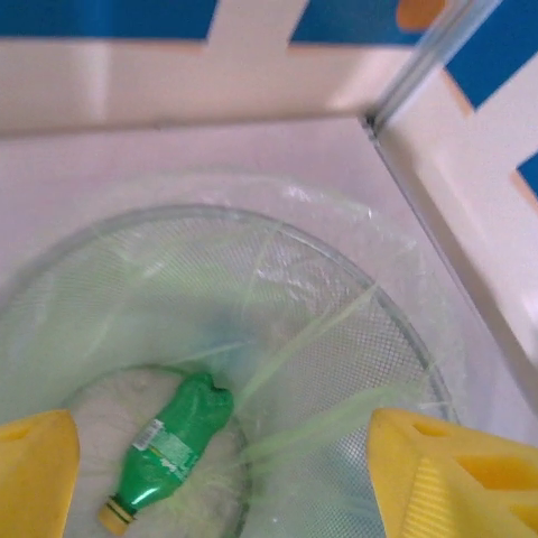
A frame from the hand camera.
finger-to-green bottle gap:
338 mm
